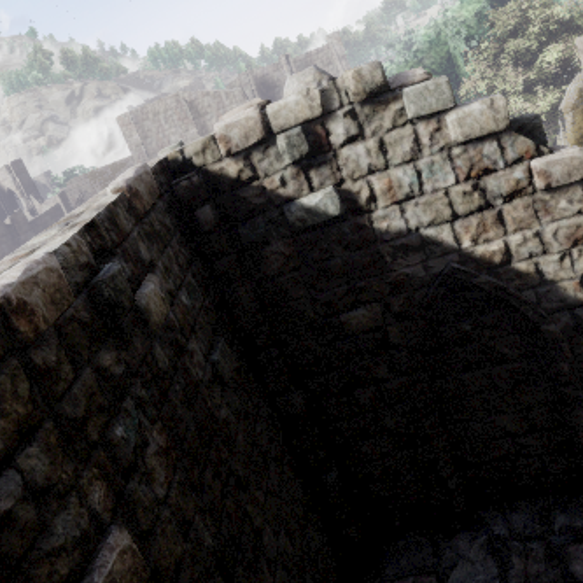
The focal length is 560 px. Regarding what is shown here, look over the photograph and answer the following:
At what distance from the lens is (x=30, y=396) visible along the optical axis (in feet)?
9.77

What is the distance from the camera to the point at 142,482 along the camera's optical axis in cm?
391

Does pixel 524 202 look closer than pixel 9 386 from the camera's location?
No

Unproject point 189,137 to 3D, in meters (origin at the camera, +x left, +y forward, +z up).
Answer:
(8.88, 47.20, 13.40)

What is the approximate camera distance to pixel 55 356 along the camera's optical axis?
10.8ft

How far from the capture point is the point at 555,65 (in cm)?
2716

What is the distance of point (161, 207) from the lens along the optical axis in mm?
6056

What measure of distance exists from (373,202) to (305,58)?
169 ft

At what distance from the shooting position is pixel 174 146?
24.0 feet

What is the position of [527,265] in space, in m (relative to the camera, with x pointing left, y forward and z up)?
(-2.96, 7.30, 0.36)

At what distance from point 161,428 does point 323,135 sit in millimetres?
4069

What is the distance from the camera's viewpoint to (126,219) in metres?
4.96

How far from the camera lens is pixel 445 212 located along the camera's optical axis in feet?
23.3

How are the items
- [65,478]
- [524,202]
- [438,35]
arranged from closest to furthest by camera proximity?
[65,478]
[524,202]
[438,35]

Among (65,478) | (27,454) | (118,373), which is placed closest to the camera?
(27,454)

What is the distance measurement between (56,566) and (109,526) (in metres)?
0.54

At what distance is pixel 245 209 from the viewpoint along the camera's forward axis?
717 cm

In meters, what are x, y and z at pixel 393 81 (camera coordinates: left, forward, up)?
(-1.19, 6.67, 2.53)

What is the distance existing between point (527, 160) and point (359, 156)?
6.50ft

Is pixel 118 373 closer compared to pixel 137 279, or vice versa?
pixel 118 373

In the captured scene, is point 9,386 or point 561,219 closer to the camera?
point 9,386

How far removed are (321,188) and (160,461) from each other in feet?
13.3

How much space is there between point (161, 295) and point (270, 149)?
2737 mm
